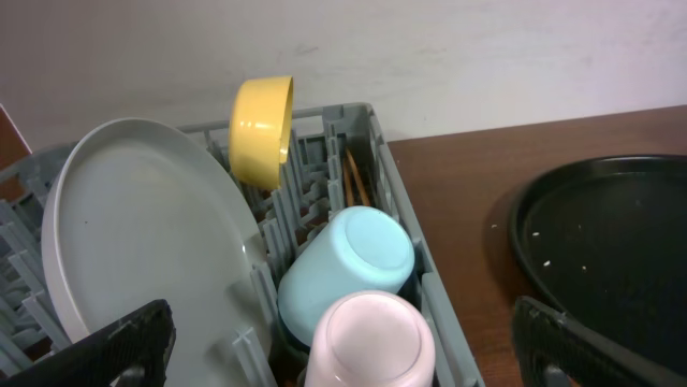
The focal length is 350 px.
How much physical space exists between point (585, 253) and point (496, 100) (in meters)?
0.341

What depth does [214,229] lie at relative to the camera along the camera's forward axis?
284 mm

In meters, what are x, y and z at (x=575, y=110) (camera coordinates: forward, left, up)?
(0.601, -0.403, 0.146)

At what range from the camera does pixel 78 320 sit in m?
0.134

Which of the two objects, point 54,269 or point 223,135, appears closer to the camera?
point 54,269

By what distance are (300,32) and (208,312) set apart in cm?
43.9

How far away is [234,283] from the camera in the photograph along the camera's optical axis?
280mm

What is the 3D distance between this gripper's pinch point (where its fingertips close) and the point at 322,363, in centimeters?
7.0

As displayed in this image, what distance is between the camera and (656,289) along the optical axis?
0.283 metres

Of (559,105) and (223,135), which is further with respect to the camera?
(559,105)

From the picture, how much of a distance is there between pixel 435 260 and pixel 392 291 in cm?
16.5

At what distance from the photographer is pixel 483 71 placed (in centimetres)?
56.5

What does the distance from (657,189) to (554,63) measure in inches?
10.46

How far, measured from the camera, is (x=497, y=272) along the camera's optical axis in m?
0.326

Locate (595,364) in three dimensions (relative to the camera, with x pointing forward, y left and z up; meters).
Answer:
(0.064, -0.047, -0.032)

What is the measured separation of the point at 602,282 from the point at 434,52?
0.400m

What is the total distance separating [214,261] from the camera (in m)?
0.271

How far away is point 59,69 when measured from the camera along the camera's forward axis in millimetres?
548

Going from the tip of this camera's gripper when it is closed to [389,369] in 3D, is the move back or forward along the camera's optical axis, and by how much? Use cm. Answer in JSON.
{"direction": "forward", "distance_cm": 5.3}

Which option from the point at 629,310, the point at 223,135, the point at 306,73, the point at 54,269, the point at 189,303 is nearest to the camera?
the point at 54,269

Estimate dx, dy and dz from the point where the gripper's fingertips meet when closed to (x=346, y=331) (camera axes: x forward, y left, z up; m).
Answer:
(0.066, -0.002, -0.030)

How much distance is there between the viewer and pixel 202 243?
266 millimetres

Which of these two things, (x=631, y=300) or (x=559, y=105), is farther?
(x=559, y=105)

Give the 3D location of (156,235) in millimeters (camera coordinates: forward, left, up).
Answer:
(224, 121, -27)

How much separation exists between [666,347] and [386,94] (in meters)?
0.462

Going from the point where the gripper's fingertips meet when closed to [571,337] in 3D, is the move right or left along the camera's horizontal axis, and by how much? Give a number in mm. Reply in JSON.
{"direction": "right", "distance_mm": 48}

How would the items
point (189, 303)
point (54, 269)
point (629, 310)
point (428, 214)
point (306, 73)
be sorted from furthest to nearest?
point (306, 73) → point (428, 214) → point (629, 310) → point (189, 303) → point (54, 269)
